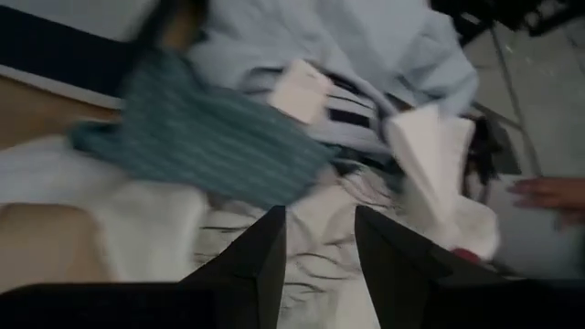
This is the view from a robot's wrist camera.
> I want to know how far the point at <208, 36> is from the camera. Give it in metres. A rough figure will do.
0.24m
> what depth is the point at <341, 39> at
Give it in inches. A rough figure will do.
11in
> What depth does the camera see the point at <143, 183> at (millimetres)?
174mm
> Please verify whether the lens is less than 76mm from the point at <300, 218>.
no
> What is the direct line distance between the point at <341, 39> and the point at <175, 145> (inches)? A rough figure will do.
8in
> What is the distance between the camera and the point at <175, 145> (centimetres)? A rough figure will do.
17cm
